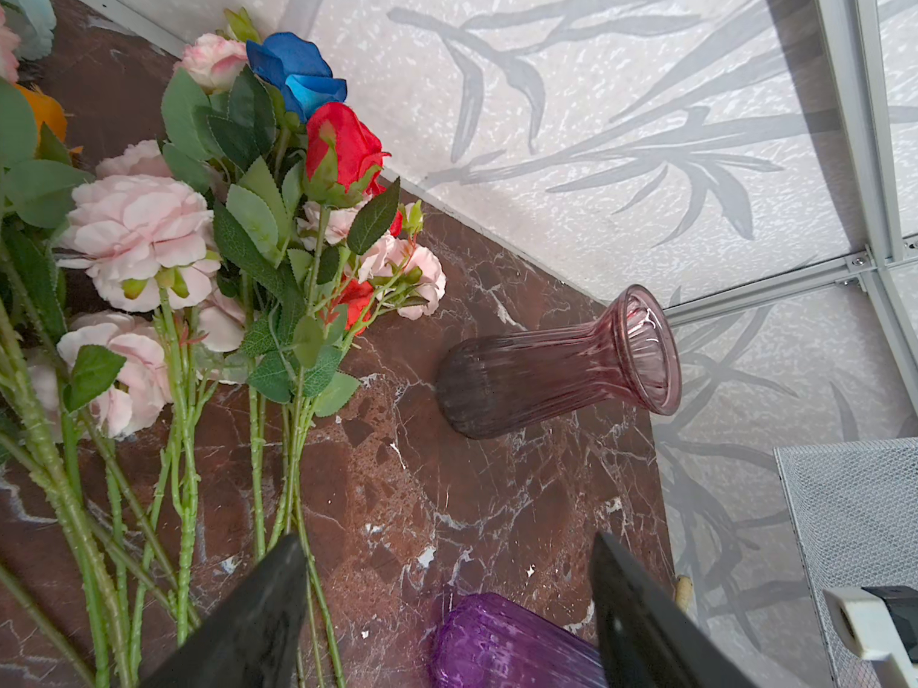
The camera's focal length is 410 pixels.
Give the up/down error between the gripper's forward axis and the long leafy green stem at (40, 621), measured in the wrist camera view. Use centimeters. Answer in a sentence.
Measured in the wrist cam image, the long leafy green stem at (40, 621)'s vertical distance from the end effector's aim line is 13.7 centimetres down.
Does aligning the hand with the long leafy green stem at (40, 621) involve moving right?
No
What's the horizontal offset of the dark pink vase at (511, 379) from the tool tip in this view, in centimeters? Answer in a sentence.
The left/right gap between the gripper fingers and the dark pink vase at (511, 379) measures 6.4 centimetres to the right.
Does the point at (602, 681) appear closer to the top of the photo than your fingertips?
No.
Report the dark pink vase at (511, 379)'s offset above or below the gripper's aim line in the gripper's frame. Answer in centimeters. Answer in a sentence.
The up/down move of the end effector in its own frame that lines it up with the dark pink vase at (511, 379) is 12.4 centimetres down.
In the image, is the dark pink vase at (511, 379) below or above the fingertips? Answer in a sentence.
The dark pink vase at (511, 379) appears above the fingertips in the image.
